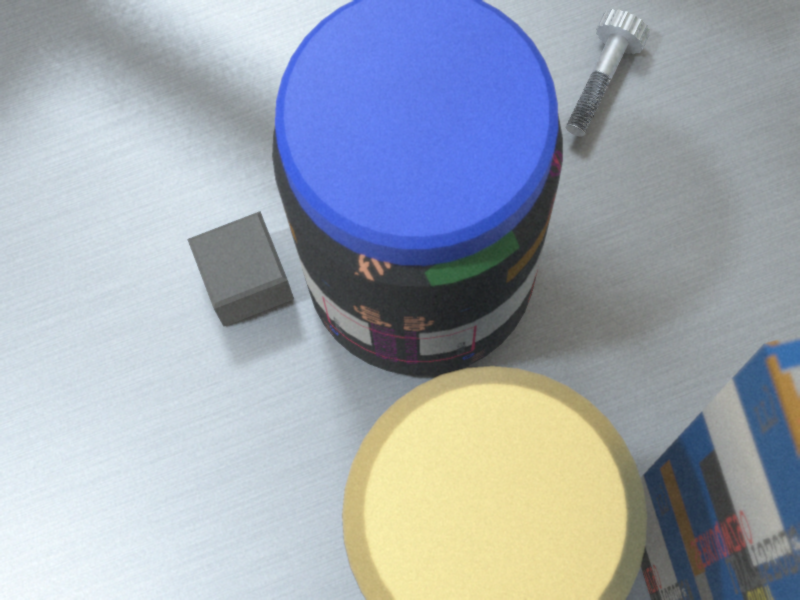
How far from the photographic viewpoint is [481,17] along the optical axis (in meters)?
0.298

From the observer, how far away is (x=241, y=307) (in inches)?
15.22

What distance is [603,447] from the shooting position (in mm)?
252

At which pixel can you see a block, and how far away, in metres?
[240, 269], 0.380 metres

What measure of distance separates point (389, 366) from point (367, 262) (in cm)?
8.2

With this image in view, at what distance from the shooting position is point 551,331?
1.297 feet

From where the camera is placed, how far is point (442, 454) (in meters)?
0.252

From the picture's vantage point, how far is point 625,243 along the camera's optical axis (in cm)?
40.1

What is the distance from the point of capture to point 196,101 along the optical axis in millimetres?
416

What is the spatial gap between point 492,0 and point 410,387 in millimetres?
117

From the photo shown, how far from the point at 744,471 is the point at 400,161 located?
3.63 inches

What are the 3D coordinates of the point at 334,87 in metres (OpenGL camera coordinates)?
(-0.013, 0.043, -0.294)

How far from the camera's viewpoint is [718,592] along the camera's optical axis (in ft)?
0.958

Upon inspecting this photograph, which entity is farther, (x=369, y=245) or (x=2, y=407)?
(x=2, y=407)

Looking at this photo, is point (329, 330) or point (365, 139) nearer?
point (365, 139)

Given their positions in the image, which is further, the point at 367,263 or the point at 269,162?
the point at 269,162

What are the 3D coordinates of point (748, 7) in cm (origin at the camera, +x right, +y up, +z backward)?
(10.1, 8.5, -42.0)

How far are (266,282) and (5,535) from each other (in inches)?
3.80
